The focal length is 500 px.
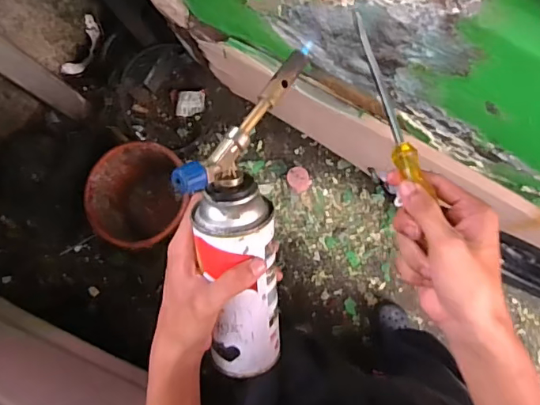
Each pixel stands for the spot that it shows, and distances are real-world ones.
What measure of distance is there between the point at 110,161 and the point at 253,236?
1.052m

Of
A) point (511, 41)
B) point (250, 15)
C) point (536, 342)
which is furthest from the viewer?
point (536, 342)

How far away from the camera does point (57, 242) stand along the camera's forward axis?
1464 millimetres

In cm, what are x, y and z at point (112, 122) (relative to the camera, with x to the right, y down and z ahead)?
(-47.7, -24.3, 153.1)

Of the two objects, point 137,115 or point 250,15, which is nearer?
point 250,15

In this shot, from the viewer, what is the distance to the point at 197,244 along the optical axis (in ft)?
1.342

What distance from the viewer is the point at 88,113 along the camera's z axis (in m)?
1.510

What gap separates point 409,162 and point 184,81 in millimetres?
1289

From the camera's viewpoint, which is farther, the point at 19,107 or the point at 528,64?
the point at 19,107

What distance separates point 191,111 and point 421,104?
107.2cm

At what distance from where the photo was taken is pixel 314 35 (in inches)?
20.45

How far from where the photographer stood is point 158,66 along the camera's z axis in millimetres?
1410

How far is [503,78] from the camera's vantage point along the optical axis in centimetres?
41.6

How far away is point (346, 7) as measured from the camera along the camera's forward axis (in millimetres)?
436

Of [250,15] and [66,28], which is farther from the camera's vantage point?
[66,28]

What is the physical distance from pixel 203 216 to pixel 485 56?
0.845 feet

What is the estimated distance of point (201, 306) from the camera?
0.386 meters

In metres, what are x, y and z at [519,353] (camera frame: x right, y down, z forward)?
(0.187, 0.113, 0.377)

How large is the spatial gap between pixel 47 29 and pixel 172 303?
1204 mm

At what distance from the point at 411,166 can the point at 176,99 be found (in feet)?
3.980

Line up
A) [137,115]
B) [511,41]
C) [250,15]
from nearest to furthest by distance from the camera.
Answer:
[511,41] < [250,15] < [137,115]

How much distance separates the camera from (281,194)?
1460 millimetres

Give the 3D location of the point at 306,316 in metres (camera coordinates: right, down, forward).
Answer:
(0.102, 0.318, 1.414)
